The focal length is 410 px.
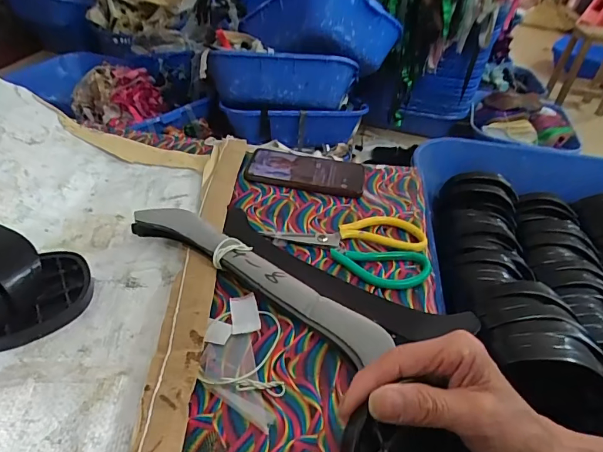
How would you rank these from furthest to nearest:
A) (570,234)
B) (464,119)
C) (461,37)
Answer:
(464,119) > (461,37) > (570,234)

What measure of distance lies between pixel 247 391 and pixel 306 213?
0.250 metres

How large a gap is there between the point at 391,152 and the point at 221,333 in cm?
208.4

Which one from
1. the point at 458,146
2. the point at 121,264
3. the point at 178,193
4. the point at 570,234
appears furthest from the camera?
the point at 458,146

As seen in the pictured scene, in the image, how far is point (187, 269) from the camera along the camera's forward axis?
15.97 inches

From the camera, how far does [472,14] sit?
6.943ft

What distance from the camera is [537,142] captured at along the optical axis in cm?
229.1

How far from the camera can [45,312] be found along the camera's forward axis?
0.369 m

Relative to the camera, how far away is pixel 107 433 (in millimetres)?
289

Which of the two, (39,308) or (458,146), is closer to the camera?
(39,308)

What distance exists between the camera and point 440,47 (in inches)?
81.72

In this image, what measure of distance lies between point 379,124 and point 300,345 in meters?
2.091

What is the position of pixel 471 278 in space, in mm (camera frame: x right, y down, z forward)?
(269, 84, 646)

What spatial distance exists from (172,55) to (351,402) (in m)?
2.553

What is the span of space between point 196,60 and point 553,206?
1.424m

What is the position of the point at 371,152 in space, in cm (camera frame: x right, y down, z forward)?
(37.9, -39.8, 221.6)

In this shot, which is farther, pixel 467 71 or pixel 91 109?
pixel 467 71

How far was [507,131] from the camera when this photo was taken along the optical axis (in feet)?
7.577

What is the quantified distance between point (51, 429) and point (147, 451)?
0.084 meters

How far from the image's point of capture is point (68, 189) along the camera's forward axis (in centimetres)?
50.2

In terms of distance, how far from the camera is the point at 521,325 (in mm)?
440

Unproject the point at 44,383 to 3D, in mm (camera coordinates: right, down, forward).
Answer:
(-195, 120, 311)

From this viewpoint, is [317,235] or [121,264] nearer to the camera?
[121,264]
